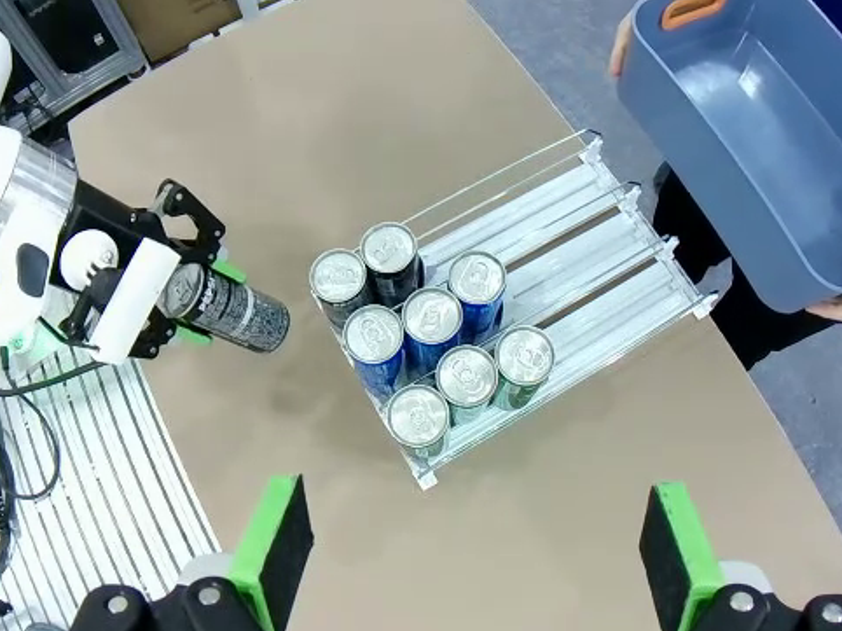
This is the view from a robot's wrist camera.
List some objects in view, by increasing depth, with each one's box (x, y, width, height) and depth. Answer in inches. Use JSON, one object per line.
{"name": "green soda can", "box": [493, 327, 61, 84], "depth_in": 20.6}
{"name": "blue soda can", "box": [342, 304, 62, 95], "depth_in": 20.7}
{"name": "blue soda can", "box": [402, 288, 61, 90], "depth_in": 20.9}
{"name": "blue soda can", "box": [449, 252, 58, 92], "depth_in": 21.5}

